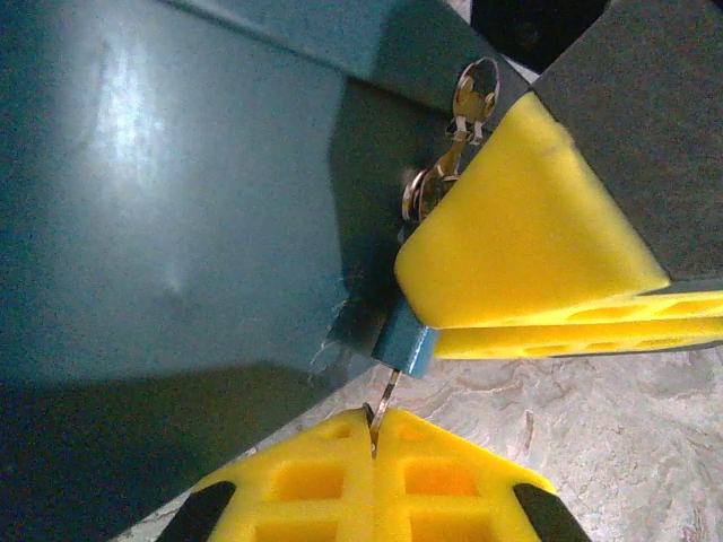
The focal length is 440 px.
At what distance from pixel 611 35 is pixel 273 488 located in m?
0.082

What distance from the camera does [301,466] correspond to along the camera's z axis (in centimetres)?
7.1

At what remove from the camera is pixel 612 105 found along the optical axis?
62 mm

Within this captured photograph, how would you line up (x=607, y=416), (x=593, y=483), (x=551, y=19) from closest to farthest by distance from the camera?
(x=551, y=19), (x=593, y=483), (x=607, y=416)

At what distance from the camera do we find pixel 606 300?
0.062m

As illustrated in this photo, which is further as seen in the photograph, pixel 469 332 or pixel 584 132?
pixel 469 332

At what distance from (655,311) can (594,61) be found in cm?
3.9

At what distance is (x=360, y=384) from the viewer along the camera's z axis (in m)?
0.196

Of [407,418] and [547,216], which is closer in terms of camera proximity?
[547,216]

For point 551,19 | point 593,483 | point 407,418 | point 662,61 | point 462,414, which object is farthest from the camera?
point 593,483

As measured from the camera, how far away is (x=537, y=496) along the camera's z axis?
0.060 m

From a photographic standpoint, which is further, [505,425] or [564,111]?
[505,425]

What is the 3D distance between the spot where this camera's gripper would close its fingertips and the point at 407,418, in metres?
0.011

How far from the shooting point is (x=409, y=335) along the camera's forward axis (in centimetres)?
8.1

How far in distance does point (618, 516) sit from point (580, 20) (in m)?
0.243

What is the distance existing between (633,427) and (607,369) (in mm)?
42

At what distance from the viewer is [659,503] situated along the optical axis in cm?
26.2

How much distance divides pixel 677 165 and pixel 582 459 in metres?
0.237

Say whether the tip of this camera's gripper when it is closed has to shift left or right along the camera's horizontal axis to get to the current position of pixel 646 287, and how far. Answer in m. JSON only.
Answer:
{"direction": "right", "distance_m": 0.036}

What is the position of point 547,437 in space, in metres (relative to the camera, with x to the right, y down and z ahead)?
(0.099, 0.091, 0.242)

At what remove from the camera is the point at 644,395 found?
328mm

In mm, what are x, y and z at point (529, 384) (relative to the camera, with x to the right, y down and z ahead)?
(96, 67, 261)

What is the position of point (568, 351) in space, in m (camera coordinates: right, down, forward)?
(0.048, 0.019, 0.104)

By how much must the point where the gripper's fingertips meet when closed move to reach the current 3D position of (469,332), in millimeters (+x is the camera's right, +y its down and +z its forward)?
(20, -22, 0)

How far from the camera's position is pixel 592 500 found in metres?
0.232

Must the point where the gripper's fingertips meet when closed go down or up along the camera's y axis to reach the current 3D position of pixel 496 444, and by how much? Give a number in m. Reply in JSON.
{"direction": "down", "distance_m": 0.051}
